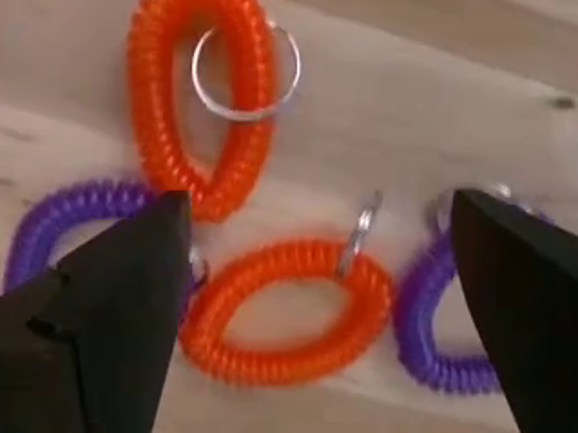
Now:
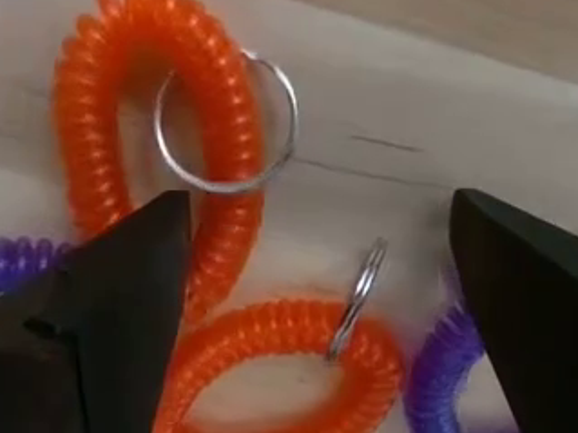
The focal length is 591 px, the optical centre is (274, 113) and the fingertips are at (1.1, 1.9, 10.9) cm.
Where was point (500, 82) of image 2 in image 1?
[472, 76]
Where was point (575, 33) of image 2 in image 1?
[528, 41]
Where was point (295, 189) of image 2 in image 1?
[309, 150]
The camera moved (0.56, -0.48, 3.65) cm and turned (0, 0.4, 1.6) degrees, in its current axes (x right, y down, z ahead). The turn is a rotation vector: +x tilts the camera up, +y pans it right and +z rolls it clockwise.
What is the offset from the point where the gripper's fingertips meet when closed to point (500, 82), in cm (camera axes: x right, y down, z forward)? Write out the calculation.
Match in image 1: (472, 76)
Lens distortion: small
With the camera's turn undone = (472, 76) rotated by (0, -0.4, -1.6) degrees = (466, 71)
Parallax in x = 466 - 500 = -34 px
Pixels from centre = 466 - 274 = 192 px
Depth = (focal length * move right - pixels from centre * move ahead) / parallax = (591 * 0.56 - 192 * 3.65) / (-34) = (330.96 - 700.8) / (-34) = -369.84 / (-34) = 10.9 cm
Right of the camera = (x - centre x) * depth / focal length = (500 - 274) * 10.9 / 591 = 4.2 cm
Down from the camera = (y - centre y) * depth / focal length = (82 - 113) * 10.9 / 591 = -0.6 cm
From the fingertips = (right, down, depth) - fingertips = (4.2, -0.6, 10.9) - (1.1, 1.9, 10.9) = (3.1, -2.5, 0.0) cm
Between the fingers? no
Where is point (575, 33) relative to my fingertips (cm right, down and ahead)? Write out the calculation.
Match in image 1: (528, 41)
Lens distortion: small
With the camera's turn undone = (528, 41) rotated by (0, -0.4, -1.6) degrees = (521, 34)
Parallax in x = 521 - 575 = -54 px
Pixels from centre = 521 - 274 = 247 px
Depth = (focal length * move right - pixels from centre * move ahead) / parallax = (591 * 0.56 - 247 * 3.65) / (-54) = (330.96 - 901.55) / (-54) = -570.59 / (-54) = 10.6 cm
Right of the camera = (x - centre x) * depth / focal length = (575 - 274) * 10.6 / 591 = 5.4 cm
Down from the camera = (y - centre y) * depth / focal length = (33 - 113) * 10.6 / 591 = -1.4 cm
From the fingertips = (right, down, depth) - fingertips = (5.4, -1.4, 10.6) - (1.1, 1.9, 10.9) = (4.3, -3.3, -0.3) cm
Between the fingers? no
